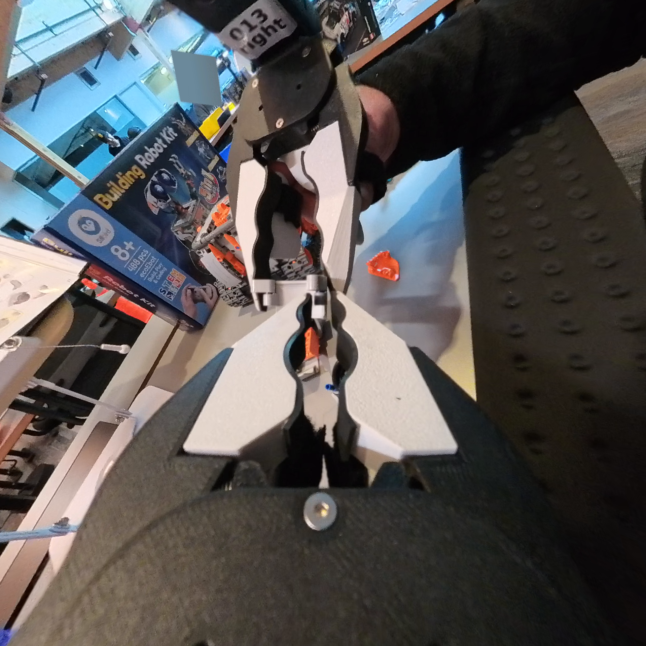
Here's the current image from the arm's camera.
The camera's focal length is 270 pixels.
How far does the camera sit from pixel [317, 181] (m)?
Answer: Roughly 0.156 meters
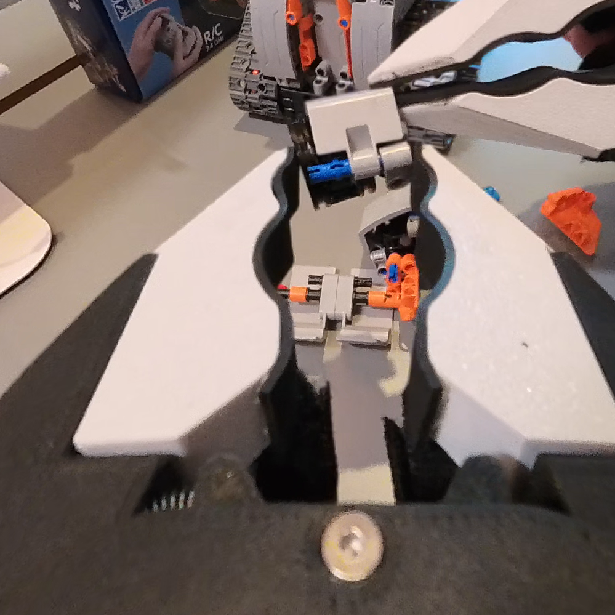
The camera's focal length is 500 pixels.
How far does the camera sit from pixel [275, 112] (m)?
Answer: Roughly 0.328 meters
